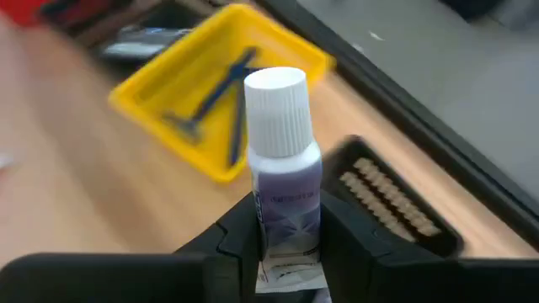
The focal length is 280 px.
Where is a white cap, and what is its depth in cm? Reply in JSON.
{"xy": [280, 127], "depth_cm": 6.5}
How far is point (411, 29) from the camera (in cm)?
174.2
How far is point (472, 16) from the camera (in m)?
1.881
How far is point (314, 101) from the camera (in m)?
0.292
